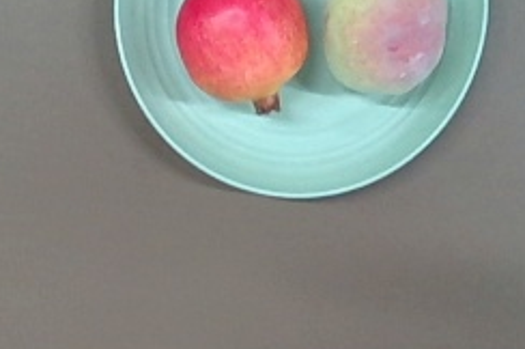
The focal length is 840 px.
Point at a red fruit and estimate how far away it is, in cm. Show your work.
Pixel: (242, 24)
Opposite edges: (185, 3), (301, 64)
Span in the image = √((301 - 185)² + (64 - 3)²) = 131 px
Real span ≈ 7.3 cm
Distance = focal length · real span / span in the image = 840 · 7.3 / 131 = 46.8 cm
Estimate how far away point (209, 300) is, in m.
0.56
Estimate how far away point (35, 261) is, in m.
0.56
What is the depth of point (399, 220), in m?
0.55
